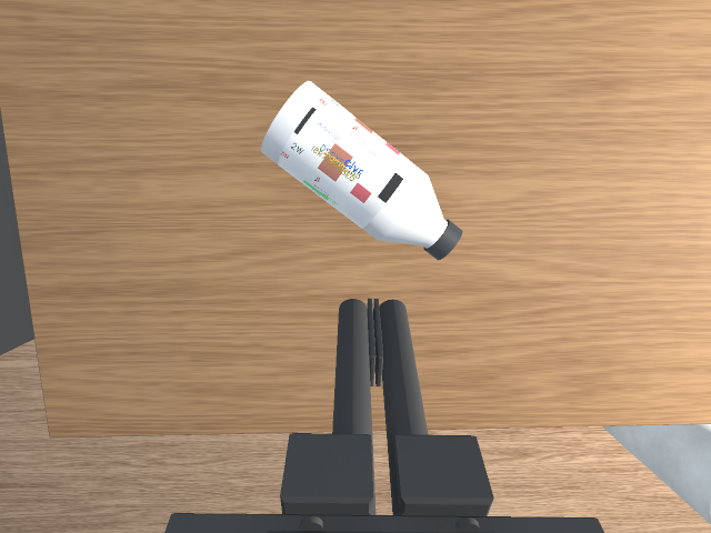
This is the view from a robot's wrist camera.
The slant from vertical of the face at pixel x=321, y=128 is 76 deg.
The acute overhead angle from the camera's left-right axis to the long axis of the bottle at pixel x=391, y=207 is 37 deg.
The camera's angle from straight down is 11 deg.
